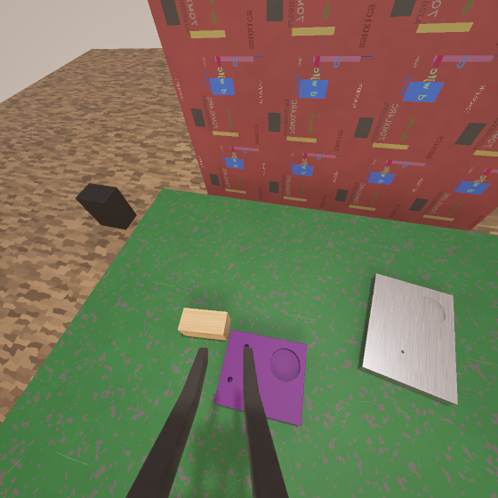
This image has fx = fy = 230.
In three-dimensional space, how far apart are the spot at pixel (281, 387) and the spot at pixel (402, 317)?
approximately 193 mm
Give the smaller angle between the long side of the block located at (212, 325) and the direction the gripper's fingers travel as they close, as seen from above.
approximately 8°
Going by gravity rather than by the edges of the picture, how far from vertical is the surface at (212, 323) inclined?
approximately 90°
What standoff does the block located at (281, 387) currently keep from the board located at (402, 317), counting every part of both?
approximately 70 mm
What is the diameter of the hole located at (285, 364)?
approximately 39 mm
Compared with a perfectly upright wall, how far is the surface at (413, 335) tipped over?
approximately 90°
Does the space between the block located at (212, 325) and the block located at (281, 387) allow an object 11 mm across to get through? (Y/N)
N
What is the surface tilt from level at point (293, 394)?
approximately 0°
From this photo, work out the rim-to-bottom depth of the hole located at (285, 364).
approximately 7 mm
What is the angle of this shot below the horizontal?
approximately 56°
